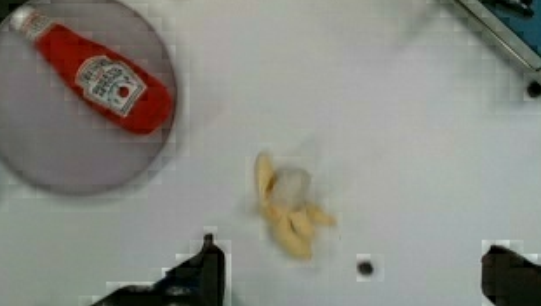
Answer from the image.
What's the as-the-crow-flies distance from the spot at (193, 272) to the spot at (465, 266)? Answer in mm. about 529 millimetres
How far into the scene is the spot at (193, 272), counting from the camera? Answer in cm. about 13.0 centimetres
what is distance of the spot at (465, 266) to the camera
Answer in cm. about 59.7 centimetres
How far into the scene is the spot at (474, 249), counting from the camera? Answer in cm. about 59.9 centimetres
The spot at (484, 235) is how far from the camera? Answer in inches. about 23.7 inches
